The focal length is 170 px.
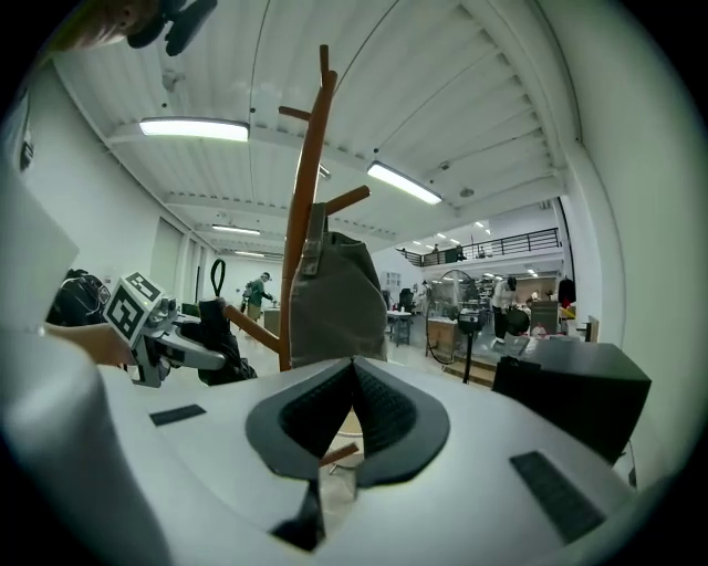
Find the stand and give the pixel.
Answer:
(301,221)

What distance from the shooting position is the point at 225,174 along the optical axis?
1955 mm

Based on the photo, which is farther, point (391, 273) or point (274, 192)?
point (391, 273)

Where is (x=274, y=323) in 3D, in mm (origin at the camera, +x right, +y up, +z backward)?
(-1761, -966, -3400)

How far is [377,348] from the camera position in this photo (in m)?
0.161

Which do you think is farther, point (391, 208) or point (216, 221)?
point (216, 221)

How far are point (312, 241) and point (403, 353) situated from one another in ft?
11.816

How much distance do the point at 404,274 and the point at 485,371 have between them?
3434 millimetres

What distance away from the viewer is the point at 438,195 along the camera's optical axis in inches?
79.62

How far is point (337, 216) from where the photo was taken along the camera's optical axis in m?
3.639

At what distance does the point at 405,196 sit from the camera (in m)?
2.689

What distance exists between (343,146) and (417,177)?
113.4 centimetres

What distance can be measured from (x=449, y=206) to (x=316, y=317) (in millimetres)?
3648

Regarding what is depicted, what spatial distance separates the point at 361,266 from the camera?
18.8 centimetres

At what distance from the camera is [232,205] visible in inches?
110.22

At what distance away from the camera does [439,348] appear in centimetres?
301.1

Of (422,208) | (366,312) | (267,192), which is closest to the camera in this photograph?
(366,312)

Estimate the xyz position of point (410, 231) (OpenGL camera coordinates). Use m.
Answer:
(1.432, 1.230, -4.079)
